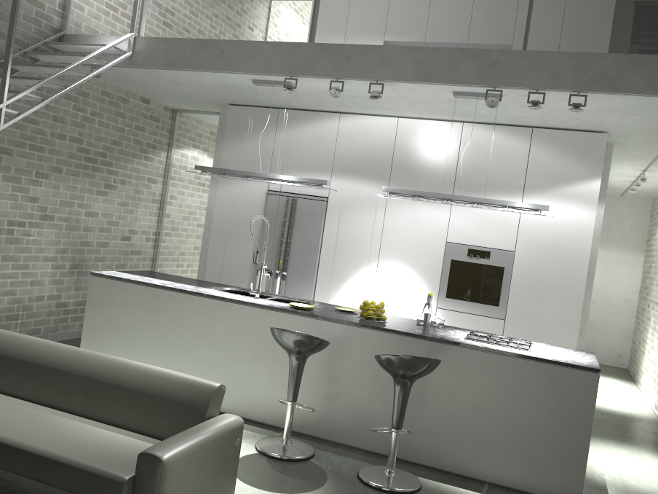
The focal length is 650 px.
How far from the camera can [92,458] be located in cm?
312

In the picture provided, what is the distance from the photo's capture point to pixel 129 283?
5.82m

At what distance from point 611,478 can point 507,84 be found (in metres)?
3.29

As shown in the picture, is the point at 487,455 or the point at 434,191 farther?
the point at 434,191

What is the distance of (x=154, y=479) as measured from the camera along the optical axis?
9.75ft

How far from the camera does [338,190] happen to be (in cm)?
719

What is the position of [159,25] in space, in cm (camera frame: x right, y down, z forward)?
(-215, -282, 815)

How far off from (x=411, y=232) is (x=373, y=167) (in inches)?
33.1

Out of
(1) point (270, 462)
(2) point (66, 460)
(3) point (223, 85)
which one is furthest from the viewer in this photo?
(3) point (223, 85)

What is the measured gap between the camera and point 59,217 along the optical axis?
7011 millimetres

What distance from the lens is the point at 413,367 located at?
4293 millimetres

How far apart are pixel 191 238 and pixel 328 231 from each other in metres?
2.27

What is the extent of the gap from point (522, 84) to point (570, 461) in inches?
112

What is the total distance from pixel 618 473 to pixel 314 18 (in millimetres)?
4682

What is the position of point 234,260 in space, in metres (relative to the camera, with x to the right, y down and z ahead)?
(-1.11, 0.16, 7.61)

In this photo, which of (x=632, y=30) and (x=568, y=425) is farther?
(x=632, y=30)

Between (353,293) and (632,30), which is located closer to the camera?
(353,293)

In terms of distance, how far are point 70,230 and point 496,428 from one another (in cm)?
503

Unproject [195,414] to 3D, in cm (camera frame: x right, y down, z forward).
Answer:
(-75, 94, 362)

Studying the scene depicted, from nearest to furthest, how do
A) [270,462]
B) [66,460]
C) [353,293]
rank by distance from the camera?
[66,460]
[270,462]
[353,293]

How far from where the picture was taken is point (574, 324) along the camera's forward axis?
6.34 m

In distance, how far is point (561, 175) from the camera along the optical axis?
6.41m

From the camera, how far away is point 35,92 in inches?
254
